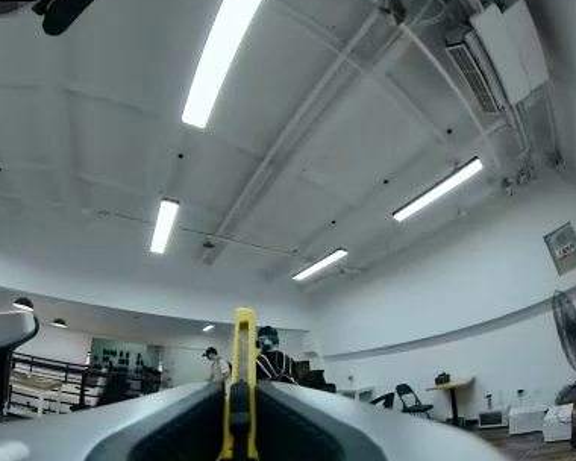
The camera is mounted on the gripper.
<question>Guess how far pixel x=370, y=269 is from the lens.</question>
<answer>It's roughly 476.9 centimetres from the lens.</answer>
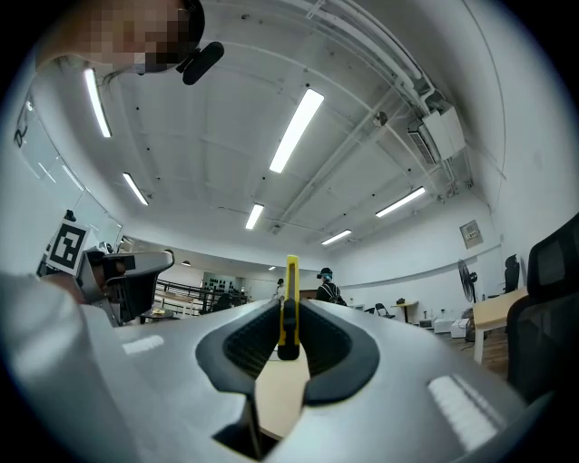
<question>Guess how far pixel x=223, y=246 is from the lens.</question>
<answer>It's roughly 432.0 centimetres from the lens.</answer>
